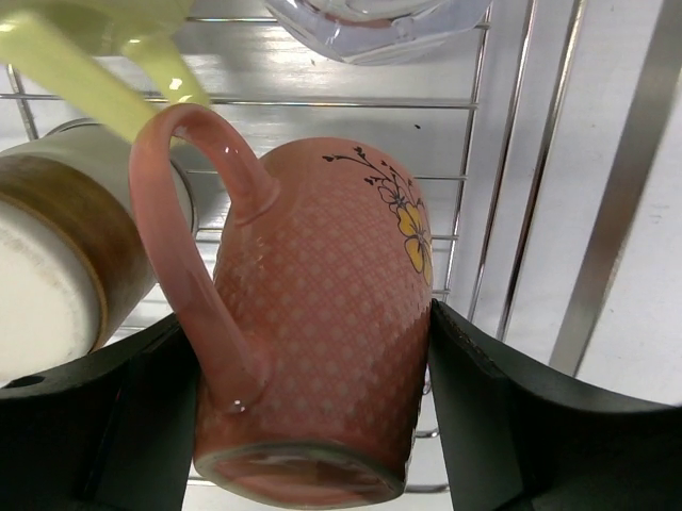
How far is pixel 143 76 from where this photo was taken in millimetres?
192

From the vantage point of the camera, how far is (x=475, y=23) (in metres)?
0.175

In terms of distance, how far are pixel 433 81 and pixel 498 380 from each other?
148mm

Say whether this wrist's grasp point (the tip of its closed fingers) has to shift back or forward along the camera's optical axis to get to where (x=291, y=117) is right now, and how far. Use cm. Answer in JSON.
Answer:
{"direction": "forward", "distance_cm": 4.8}

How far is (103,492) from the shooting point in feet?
0.252

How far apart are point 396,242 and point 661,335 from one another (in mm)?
214

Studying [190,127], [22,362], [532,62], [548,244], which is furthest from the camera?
[548,244]

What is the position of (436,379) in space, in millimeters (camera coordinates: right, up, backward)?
(30, -38, -130)

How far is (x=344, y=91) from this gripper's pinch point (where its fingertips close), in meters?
0.103

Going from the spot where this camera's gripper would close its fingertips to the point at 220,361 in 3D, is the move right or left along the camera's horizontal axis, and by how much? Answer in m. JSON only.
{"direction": "left", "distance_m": 0.020}

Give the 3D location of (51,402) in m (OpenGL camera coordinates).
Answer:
(-0.044, -0.022, -0.063)

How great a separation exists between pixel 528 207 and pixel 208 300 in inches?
7.00

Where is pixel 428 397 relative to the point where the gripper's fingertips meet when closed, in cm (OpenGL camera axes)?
(6.5, -7.4, -12.6)

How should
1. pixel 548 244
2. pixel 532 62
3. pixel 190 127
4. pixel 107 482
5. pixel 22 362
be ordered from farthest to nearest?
pixel 548 244
pixel 532 62
pixel 22 362
pixel 190 127
pixel 107 482

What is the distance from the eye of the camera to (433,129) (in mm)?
196

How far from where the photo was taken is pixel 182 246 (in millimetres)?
88

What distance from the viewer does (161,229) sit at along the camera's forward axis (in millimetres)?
87

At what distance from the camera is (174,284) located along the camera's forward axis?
8.6cm

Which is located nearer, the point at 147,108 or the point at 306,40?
the point at 147,108

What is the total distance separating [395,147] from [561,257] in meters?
0.109

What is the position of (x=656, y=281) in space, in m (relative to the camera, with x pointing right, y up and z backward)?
(0.174, -0.013, -0.226)

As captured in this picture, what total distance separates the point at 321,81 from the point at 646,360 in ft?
0.819

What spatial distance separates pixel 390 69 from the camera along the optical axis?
18.4 cm

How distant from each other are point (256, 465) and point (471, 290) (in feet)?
0.556

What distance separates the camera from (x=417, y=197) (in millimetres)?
149

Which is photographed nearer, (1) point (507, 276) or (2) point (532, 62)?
(2) point (532, 62)
